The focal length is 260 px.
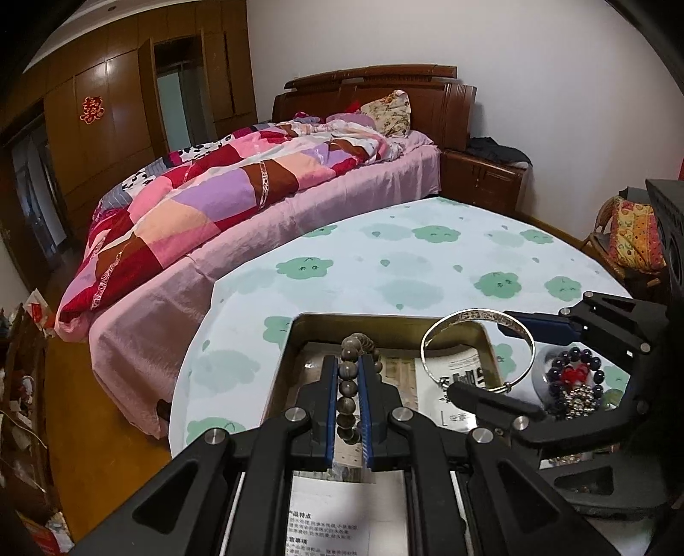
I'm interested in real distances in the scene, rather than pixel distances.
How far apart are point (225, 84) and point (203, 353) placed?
3447 millimetres

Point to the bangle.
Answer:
[476,350]

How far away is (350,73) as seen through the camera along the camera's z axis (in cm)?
157.7

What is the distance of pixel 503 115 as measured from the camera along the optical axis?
1.20m

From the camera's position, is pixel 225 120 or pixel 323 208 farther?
pixel 225 120

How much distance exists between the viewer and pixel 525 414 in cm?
8.4

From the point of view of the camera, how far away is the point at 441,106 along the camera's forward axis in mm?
1274

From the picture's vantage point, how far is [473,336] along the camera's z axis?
0.19 metres

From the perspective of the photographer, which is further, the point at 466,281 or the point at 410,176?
the point at 410,176

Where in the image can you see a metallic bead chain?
[581,402]

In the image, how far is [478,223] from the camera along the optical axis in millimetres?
363

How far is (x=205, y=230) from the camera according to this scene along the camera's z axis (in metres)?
0.67

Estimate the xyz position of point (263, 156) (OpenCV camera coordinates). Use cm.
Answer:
(-33.3, -56.5, 93.5)

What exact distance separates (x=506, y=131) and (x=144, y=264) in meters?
2.03

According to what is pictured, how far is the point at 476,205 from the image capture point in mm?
1394

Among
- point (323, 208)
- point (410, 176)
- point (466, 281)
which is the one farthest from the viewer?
point (410, 176)

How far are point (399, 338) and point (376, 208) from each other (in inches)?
39.01

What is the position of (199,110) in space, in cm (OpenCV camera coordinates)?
(-180.6, -228.6, 227.6)

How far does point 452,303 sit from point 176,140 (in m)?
4.01
